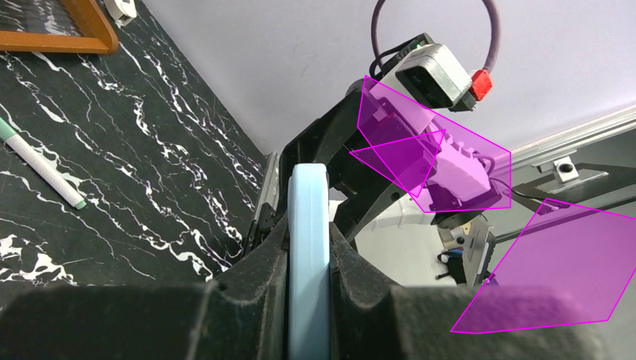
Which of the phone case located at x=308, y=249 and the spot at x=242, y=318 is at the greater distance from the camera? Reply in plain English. the phone case located at x=308, y=249
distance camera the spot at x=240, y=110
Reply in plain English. Looks like 30 inches.
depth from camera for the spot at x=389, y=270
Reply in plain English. Roughly 109 inches.
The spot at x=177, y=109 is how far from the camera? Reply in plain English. 23 inches or so.
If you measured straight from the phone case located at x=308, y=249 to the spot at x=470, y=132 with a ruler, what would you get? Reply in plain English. About 32 inches, straight-line.
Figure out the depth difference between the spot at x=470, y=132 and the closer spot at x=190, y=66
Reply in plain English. Looks like 5 inches.
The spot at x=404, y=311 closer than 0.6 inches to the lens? no
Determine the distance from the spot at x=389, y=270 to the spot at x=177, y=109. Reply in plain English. It's about 99 inches.
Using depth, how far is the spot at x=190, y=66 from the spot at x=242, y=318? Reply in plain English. Close to 28 inches.
